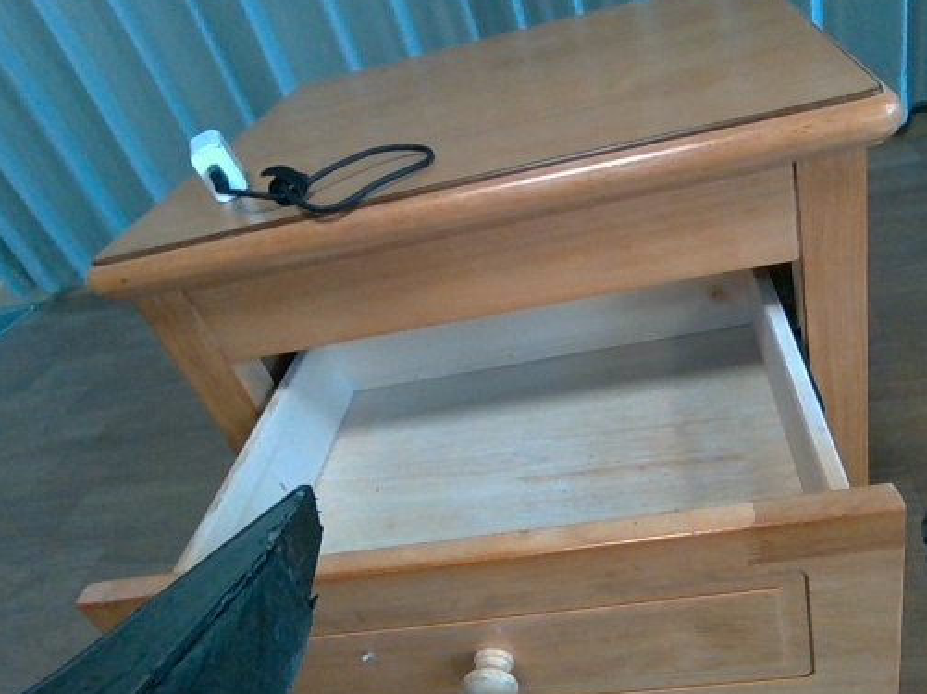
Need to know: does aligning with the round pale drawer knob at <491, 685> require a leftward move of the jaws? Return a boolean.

true

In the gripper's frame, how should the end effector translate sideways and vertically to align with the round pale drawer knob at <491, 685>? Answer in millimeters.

Move 33 millimeters to the left and 223 millimeters down.

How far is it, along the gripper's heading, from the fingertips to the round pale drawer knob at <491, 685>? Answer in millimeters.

127 millimeters from the fingertips.

